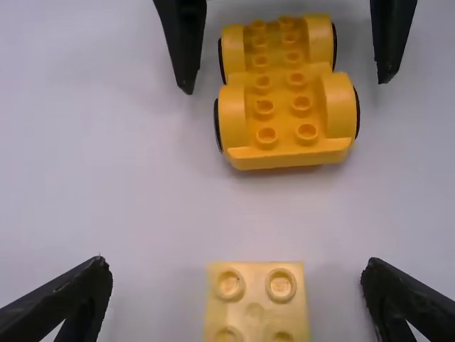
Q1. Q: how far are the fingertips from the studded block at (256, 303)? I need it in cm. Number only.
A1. 1.3

